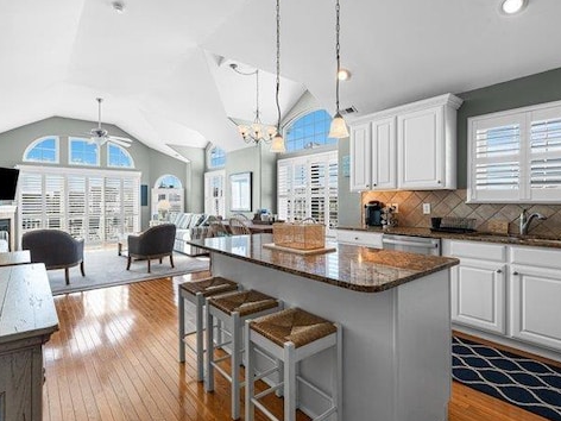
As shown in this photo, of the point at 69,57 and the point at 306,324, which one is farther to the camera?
the point at 69,57

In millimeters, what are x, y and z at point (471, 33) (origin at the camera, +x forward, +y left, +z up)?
(2944, -1716, 1598)

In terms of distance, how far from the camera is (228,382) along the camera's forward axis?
252 cm

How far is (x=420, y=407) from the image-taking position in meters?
1.80

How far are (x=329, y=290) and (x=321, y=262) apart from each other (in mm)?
161

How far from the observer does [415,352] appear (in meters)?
1.75

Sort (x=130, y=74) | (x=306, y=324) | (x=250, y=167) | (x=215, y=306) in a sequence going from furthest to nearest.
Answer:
1. (x=250, y=167)
2. (x=130, y=74)
3. (x=215, y=306)
4. (x=306, y=324)

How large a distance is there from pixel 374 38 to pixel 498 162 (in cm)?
177

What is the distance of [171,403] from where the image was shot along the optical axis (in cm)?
223

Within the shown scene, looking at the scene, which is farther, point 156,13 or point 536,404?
point 156,13

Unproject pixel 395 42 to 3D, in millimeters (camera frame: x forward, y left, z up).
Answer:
(3284, -1154, 1706)

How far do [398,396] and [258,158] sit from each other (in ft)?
19.5

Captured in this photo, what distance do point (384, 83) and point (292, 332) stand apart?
3248 mm

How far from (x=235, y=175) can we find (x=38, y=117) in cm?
502

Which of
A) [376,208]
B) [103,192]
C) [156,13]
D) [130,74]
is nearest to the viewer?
[156,13]

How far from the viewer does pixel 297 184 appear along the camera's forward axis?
6747 mm

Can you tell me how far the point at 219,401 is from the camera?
2.26m

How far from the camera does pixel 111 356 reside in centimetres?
284

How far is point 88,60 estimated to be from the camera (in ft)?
14.8

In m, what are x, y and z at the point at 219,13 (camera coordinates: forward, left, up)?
(3.37, 0.65, 2.08)

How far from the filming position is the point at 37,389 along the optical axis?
124 centimetres

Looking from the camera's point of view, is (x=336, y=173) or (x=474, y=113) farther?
(x=336, y=173)

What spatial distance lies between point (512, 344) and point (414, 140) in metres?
2.12
